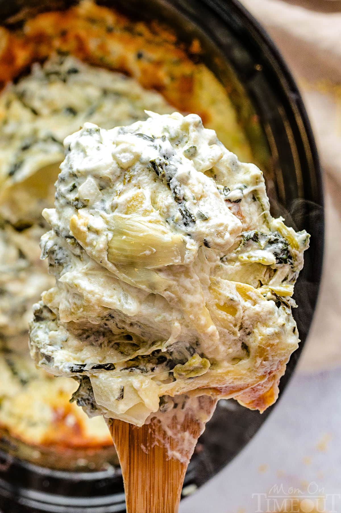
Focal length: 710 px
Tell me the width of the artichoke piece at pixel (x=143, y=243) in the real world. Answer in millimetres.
15 mm.
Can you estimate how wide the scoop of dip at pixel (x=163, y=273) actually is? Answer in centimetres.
9.0 cm.
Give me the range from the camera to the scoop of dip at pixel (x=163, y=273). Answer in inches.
8.9 in.
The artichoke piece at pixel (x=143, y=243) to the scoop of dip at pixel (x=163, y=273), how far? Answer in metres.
0.012 m.
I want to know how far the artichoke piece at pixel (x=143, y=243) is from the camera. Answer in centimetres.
22.2 cm.
